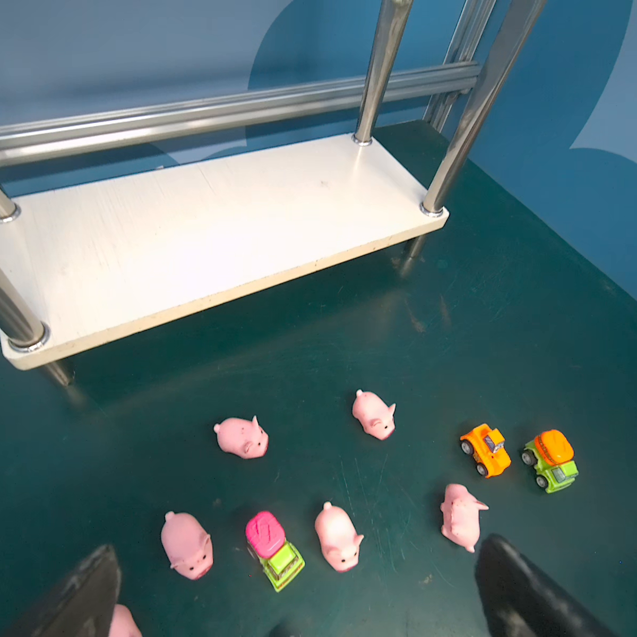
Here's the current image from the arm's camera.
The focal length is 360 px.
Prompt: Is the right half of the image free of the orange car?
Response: No.

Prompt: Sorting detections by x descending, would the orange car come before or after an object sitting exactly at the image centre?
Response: Before.

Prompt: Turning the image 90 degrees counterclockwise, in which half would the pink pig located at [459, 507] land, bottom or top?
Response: Top.

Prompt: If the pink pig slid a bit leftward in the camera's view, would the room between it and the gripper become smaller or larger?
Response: Smaller.

